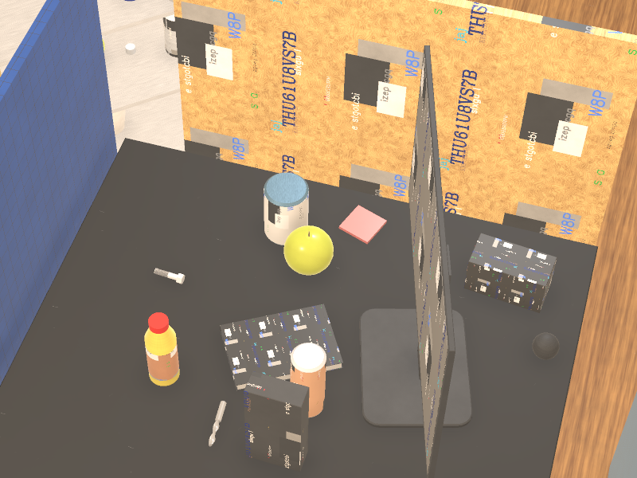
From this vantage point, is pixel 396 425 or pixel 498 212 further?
pixel 498 212

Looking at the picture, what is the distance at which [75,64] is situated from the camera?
7.513 ft

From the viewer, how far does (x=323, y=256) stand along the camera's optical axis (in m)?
2.321

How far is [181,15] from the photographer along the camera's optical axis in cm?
270.5

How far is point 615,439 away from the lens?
298.5 centimetres

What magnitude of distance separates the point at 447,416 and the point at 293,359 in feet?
0.881

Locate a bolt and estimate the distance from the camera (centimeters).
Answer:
[170,276], 234.6 centimeters

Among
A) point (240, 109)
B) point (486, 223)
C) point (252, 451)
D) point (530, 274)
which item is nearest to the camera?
point (252, 451)

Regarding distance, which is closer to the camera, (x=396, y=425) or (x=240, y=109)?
(x=396, y=425)

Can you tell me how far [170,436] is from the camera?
2.170 metres

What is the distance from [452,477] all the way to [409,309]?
0.306 meters

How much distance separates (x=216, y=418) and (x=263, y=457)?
101 mm

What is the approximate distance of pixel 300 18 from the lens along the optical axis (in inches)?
103.33

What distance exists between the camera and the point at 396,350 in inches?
89.17

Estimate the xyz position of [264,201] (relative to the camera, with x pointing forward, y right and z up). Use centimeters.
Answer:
(235.1, -8.8, 6.1)

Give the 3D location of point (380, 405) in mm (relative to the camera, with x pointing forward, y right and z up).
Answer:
(2202, 95, -256)

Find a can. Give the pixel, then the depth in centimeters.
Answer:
(285, 205), 232.1 centimeters

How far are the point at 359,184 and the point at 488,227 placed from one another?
0.543 m

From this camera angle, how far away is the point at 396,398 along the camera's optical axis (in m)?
2.209
